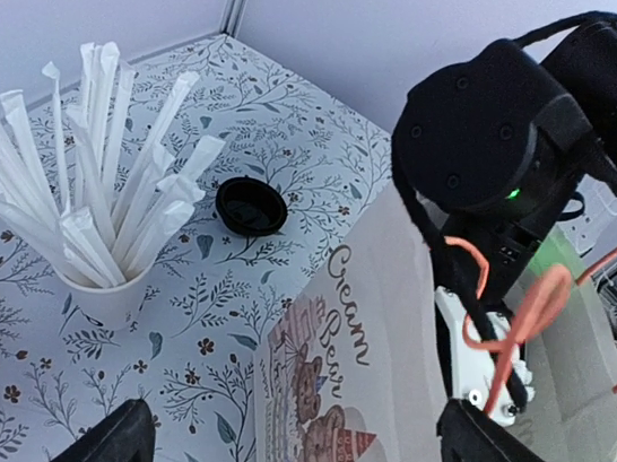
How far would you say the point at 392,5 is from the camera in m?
0.621

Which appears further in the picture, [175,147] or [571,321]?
[175,147]

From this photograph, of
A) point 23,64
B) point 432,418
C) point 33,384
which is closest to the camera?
point 432,418

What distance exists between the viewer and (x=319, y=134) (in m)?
0.634

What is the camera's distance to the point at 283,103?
0.655 m

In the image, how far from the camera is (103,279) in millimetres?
227

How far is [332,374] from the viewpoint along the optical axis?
0.663 ft

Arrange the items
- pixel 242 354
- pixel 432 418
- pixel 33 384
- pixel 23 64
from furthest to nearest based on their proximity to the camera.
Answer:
pixel 23 64
pixel 242 354
pixel 33 384
pixel 432 418

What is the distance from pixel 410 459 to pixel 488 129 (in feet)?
0.412

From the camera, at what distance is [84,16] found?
0.454 metres

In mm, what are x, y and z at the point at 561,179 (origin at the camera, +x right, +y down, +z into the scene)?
(126, -26, 163)

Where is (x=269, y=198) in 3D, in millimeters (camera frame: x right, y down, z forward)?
(-49, -42, 485)

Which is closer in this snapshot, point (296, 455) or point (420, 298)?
point (420, 298)

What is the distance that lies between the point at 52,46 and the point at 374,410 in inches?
23.95

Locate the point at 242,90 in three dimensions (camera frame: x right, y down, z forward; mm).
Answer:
(-115, -246, 640)

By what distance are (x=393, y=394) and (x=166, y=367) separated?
0.255 metres

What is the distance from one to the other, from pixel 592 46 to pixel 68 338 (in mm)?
452

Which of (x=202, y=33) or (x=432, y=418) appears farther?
(x=202, y=33)

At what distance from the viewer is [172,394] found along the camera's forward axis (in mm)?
316

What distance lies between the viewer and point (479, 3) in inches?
21.40

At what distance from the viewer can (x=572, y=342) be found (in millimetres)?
183

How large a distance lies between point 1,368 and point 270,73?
2.157 feet

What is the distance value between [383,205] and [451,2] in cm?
57.9
